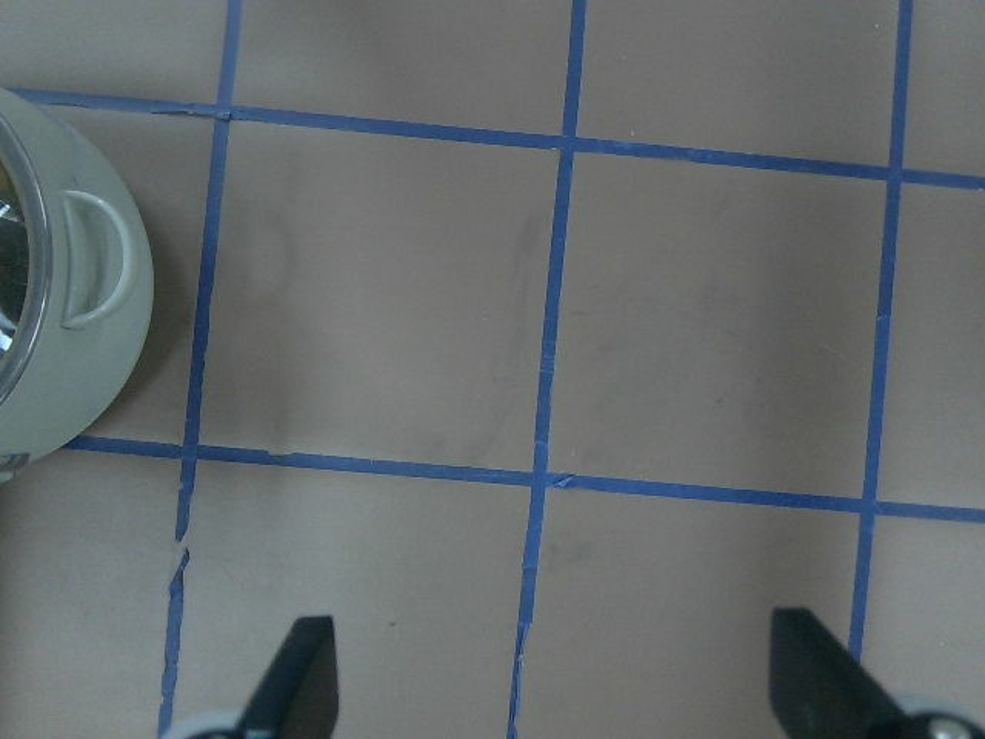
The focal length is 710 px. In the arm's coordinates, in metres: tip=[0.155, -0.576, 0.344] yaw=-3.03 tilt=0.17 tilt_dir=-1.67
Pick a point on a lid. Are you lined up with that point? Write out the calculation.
Lid: pixel (28, 208)
Going straight down, the gripper lands at: (501, 484)
Error right in the image ≈ -0.247 m
Error up in the image ≈ 0.161 m
Image right, in the arm's axes = (cos(yaw), sin(yaw)) = (cos(-3.03), sin(-3.03)) = (-0.994, -0.111)
Image up, in the arm's axes = (-sin(yaw), cos(yaw)) = (0.111, -0.994)
Move = error right × image right + error up × image up = -0.247 × (-0.994, -0.111) + 0.161 × (0.111, -0.994) = (0.263, -0.133) m
Goal = tip + move = (0.155, -0.576) + (0.263, -0.133) = (0.418, -0.709) m
Length of the move = √(0.263² + (-0.133)²) = 0.295 m
Lined up (within 0.02 m)? 0.295 ≥ 0.02, so no
